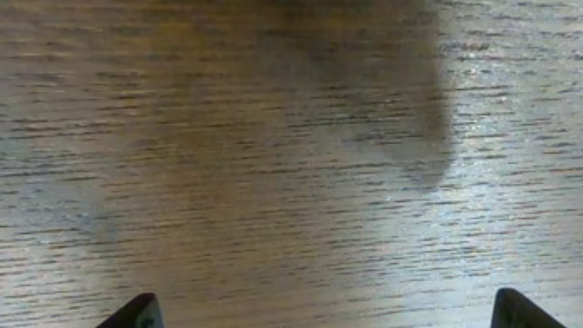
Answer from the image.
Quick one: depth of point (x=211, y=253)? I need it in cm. 10.7 centimetres
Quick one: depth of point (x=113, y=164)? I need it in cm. 8.8 centimetres
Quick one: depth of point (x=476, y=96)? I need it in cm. 8.2 centimetres
